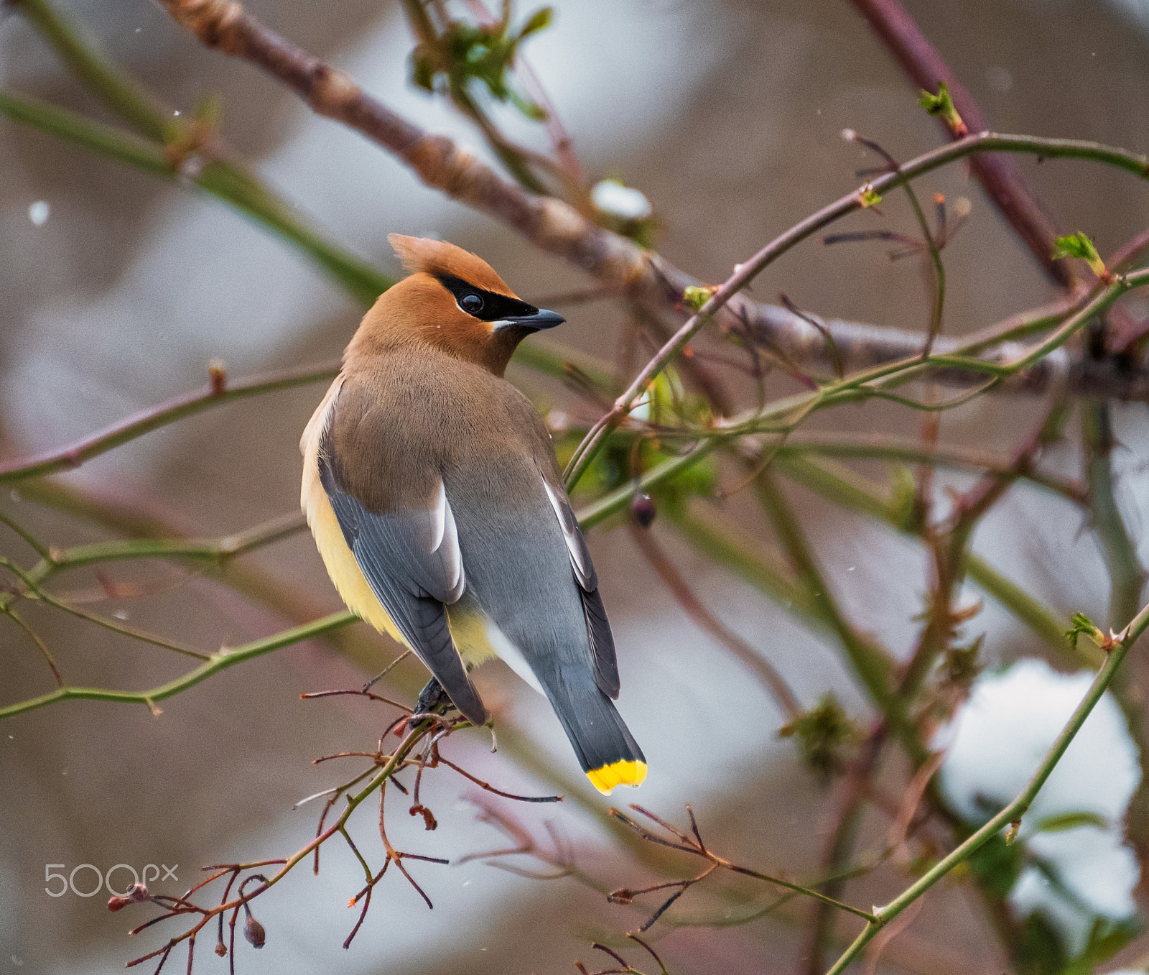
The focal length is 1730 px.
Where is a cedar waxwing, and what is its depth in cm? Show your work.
Position in the image: (461, 501)
Edge pixels: (392, 235), (603, 791)
Span in pixels = √((603 − 392)² + (791 − 235)²) = 595 px
Actual span ≈ 14.8 cm
Depth = focal length × actual span / span in pixels = 1730 × 14.8 / 595 = 43.0 cm
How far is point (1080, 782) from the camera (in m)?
0.509
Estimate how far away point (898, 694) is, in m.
0.547
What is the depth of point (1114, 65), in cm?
63.1
